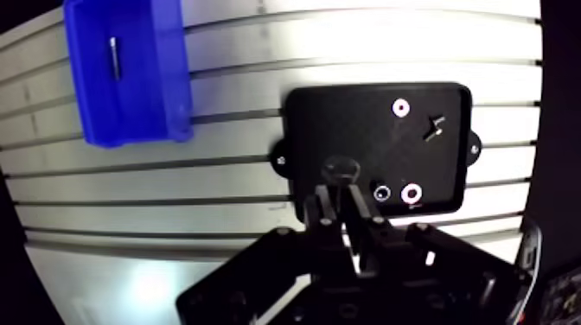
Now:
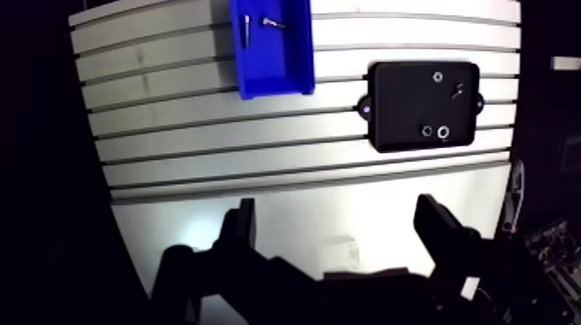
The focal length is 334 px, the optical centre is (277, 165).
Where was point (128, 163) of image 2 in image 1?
[33, 207]
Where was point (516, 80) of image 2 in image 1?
[536, 110]
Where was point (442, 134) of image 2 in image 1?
[409, 196]
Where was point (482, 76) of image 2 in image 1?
[479, 104]
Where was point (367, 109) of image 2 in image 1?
[282, 160]
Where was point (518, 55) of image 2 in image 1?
[539, 70]
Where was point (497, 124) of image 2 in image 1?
[504, 178]
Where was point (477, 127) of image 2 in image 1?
[470, 184]
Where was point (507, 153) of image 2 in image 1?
[517, 219]
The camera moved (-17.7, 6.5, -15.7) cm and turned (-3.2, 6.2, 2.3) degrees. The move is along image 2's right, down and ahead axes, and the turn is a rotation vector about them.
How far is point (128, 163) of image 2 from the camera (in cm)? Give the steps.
Match in image 1: (33, 207)
Lens distortion: too large to triangulate
Depth: about 54.6 cm
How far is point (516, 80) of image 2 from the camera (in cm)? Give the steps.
Match in image 1: (536, 110)
Lens distortion: too large to triangulate
Depth: about 49.9 cm
